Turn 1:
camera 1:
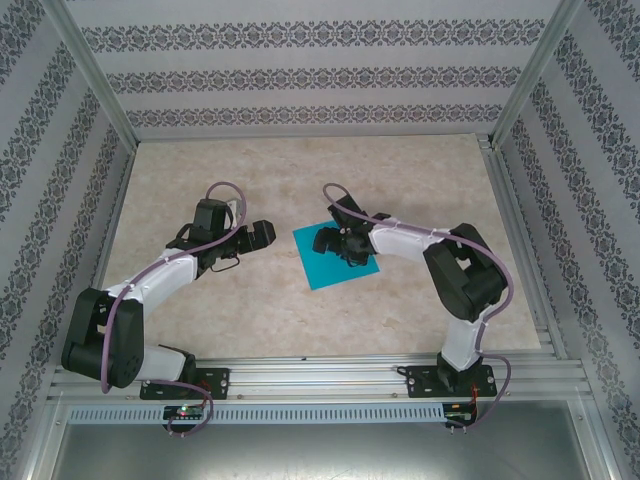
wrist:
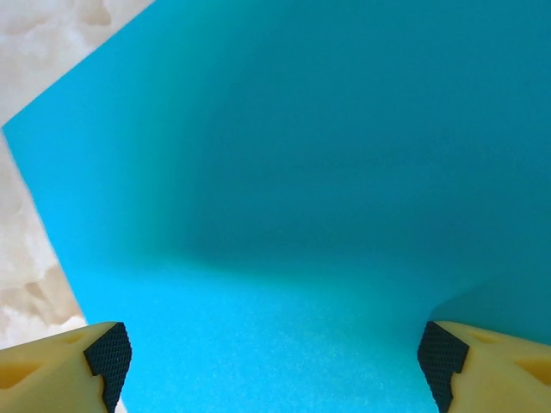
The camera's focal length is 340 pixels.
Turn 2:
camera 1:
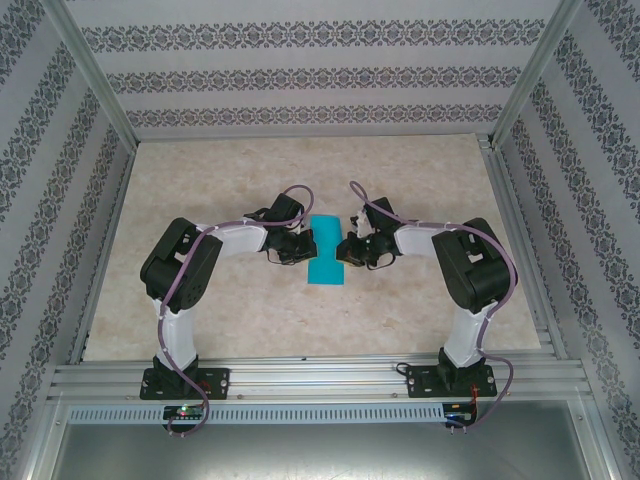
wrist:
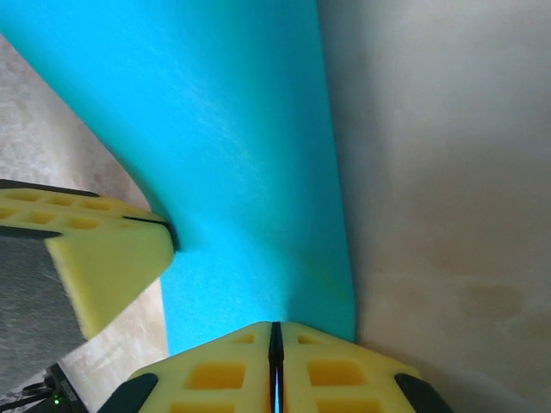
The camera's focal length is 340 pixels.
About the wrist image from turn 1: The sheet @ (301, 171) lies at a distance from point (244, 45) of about 39 millimeters.
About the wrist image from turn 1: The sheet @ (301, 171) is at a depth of 96 millimeters.
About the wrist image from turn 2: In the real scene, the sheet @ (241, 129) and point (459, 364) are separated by 67 millimeters, point to point.
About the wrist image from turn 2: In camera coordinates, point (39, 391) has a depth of 421 millimeters.
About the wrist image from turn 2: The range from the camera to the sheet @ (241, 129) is 80 millimeters.
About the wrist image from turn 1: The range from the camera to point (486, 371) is 68 millimeters.
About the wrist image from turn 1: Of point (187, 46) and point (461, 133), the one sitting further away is point (187, 46).
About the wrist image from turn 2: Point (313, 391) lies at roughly 58 millimeters from the camera.
